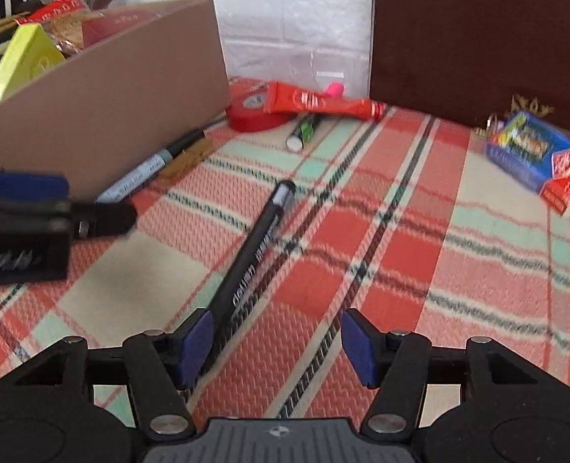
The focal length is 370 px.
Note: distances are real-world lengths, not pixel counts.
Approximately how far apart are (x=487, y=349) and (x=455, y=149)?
26.1 cm

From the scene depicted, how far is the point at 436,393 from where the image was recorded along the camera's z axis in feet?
0.488

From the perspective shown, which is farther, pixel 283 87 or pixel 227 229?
pixel 283 87

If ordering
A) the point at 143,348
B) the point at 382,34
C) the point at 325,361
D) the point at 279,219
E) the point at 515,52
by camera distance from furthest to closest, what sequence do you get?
the point at 382,34, the point at 515,52, the point at 279,219, the point at 325,361, the point at 143,348

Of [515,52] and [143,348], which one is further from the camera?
[515,52]

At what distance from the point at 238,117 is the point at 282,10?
17.3 centimetres

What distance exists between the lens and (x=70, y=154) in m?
0.229

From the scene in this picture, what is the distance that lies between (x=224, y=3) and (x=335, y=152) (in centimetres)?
29.2

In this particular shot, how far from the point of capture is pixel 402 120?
0.341 meters

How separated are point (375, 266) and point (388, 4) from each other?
275 mm

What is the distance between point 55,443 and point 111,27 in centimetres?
33.9

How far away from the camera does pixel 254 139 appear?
32.9 cm

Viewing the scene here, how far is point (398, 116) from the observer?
350 mm

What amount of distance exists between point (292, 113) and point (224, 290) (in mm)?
212

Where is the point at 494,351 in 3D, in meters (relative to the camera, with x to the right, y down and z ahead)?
(0.053, 0.030, 0.080)

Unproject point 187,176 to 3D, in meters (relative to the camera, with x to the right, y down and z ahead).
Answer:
(-0.079, -0.045, 0.292)

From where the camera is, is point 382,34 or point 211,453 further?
point 382,34

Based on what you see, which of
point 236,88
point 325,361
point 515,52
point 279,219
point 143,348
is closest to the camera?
point 143,348

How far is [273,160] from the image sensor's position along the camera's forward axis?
0.300 metres

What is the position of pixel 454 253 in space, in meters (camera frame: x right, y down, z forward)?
(0.107, 0.014, 0.217)

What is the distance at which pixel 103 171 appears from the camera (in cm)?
26.1

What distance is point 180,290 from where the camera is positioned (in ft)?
0.705

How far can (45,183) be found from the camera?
18.2 centimetres
